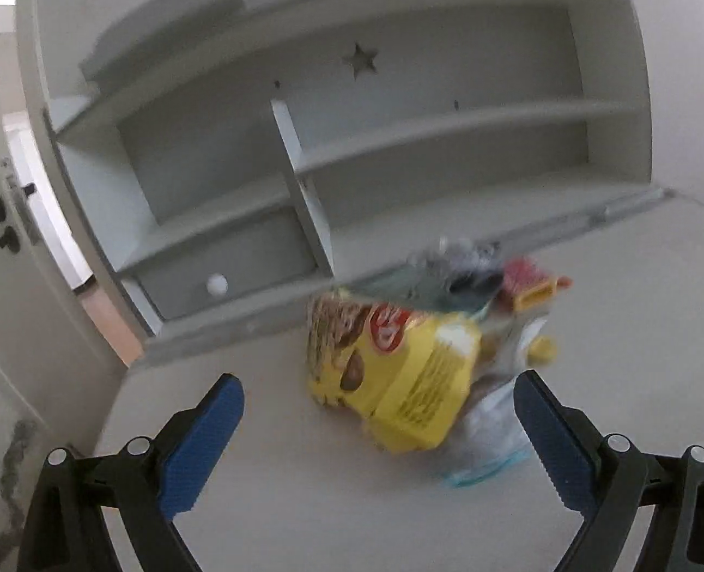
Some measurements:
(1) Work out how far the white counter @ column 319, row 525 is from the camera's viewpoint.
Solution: 15.3 cm
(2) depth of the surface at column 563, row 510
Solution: 11.6 cm
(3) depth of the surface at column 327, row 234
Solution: 43.2 cm
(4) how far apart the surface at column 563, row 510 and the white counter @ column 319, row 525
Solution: 13.3 cm
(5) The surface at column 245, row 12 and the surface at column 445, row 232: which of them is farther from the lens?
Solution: the surface at column 445, row 232
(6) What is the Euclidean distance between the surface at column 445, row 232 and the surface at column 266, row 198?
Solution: 20.8 cm
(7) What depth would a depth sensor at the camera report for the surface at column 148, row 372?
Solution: 32.6 cm
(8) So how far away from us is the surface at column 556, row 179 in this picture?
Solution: 42.7 cm
